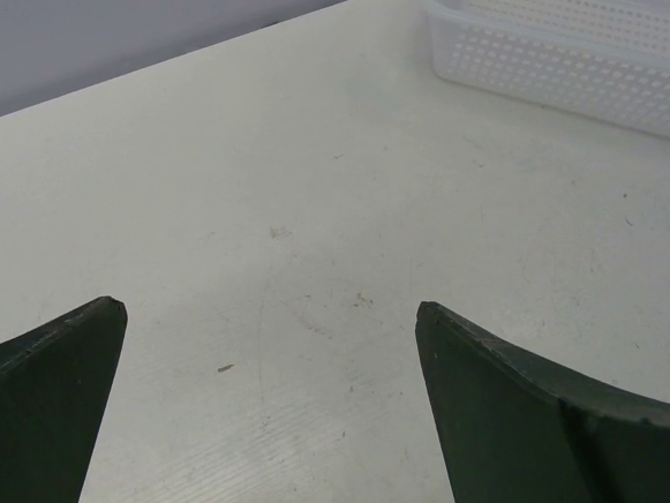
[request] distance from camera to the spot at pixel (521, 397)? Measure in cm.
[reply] roughly 8.6 centimetres
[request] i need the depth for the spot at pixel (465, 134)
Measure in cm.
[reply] roughly 51.6 centimetres
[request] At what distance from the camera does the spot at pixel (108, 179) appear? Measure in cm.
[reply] roughly 46.9 centimetres
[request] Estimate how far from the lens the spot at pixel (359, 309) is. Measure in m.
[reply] roughly 0.422 metres
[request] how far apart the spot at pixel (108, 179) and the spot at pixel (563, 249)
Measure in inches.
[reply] roughly 16.8 inches
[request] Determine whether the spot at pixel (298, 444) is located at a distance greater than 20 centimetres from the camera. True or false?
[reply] true
